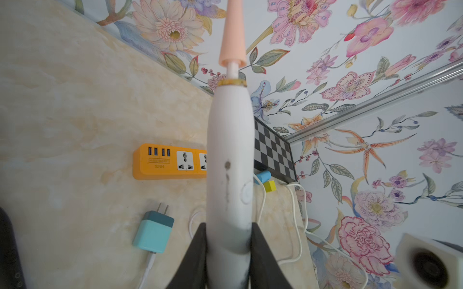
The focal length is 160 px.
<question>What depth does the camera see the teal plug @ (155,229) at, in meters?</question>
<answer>0.226 m</answer>
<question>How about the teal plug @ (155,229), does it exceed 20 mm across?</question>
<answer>yes</answer>
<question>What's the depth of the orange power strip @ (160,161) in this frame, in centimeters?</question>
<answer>26.2 cm</answer>
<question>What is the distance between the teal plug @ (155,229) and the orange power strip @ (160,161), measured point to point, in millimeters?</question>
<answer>91 mm</answer>
